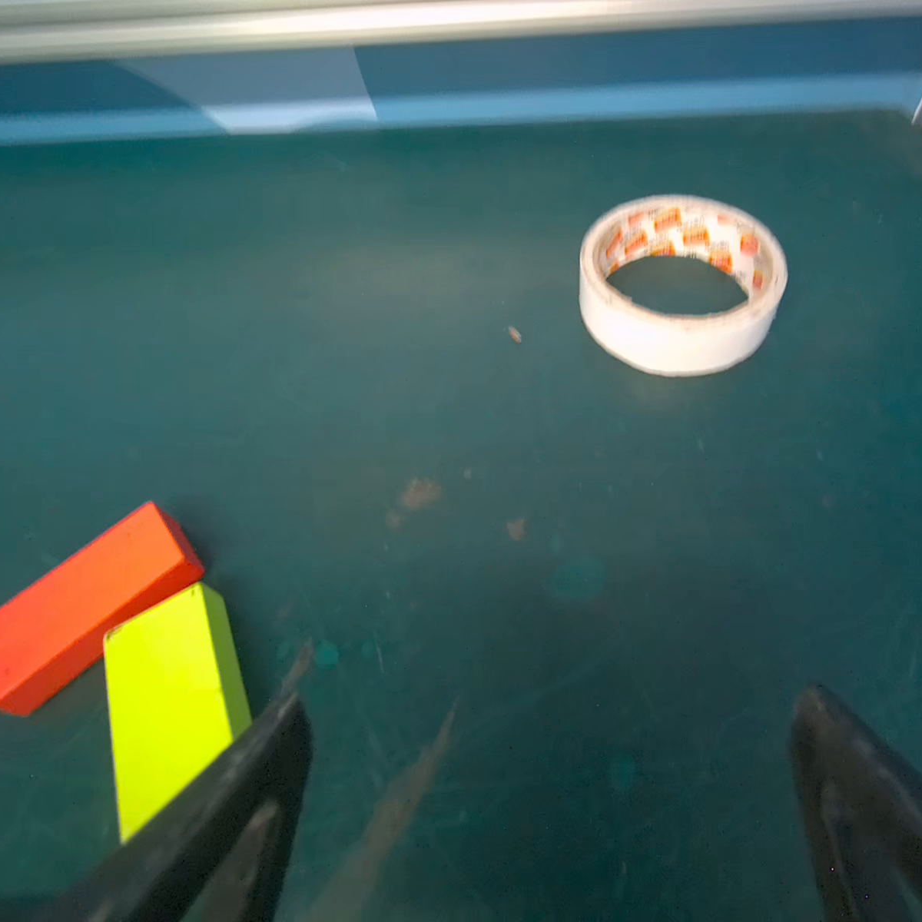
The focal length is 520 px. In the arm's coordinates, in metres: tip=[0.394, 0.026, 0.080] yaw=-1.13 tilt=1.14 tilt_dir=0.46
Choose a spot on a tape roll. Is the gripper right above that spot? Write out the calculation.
Tape roll: at (684, 283)
Where the gripper would land: (540, 772)
Offset right in the image ~ 0.074 m
Offset up in the image ~ 0.194 m
Image right, in the arm's axes = (cos(yaw), sin(yaw)) = (cos(-1.13), sin(-1.13)) = (0.427, -0.904)
Image up, in the arm's axes = (-sin(yaw), cos(yaw)) = (0.904, 0.427)
Move = offset right * image right + offset up * image up = 0.074 * (0.427, -0.904) + 0.194 * (0.904, 0.427) = (0.207, 0.016) m
Goal = tip + move = (0.394, 0.026) + (0.207, 0.016) = (0.601, 0.042) m
Distance to move = sqrt(0.207**2 + 0.016**2) = 0.208 m
Lined up (within 0.02 m)? 0.208 >= 0.02, so no
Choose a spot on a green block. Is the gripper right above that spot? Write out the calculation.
Green block: at (163, 686)
Where the gripper would land: (540, 772)
Offset right in the image ~ -0.109 m
Offset up in the image ~ 0.019 m
Image right, in the arm's axes = (cos(yaw), sin(yaw)) = (cos(-1.13), sin(-1.13)) = (0.427, -0.904)
Image up, in the arm's axes = (-sin(yaw), cos(yaw)) = (0.904, 0.427)
Move = offset right * image right + offset up * image up = -0.109 * (0.427, -0.904) + 0.019 * (0.904, 0.427) = (-0.029, 0.107) m
Goal = tip + move = (0.394, 0.026) + (-0.029, 0.107) = (0.365, 0.133) m
Distance to move = sqrt((-0.029)**2 + 0.107**2) = 0.111 m
Lined up (within 0.02 m)? 0.111 >= 0.02, so no
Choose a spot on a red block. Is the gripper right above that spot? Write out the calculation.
Red block: at (82, 608)
Where the gripper would land: (540, 772)
Offset right in the image ~ -0.146 m
Offset up in the image ~ 0.041 m
Image right, in the arm's axes = (cos(yaw), sin(yaw)) = (cos(-1.13), sin(-1.13)) = (0.427, -0.904)
Image up, in the arm's axes = (-sin(yaw), cos(yaw)) = (0.904, 0.427)
Move = offset right * image right + offset up * image up = -0.146 * (0.427, -0.904) + 0.041 * (0.904, 0.427) = (-0.025, 0.149) m
Goal = tip + move = (0.394, 0.026) + (-0.025, 0.149) = (0.369, 0.175) m
Distance to move = sqrt((-0.025)**2 + 0.149**2) = 0.151 m
Lined up (within 0.02 m)? 0.151 >= 0.02, so no
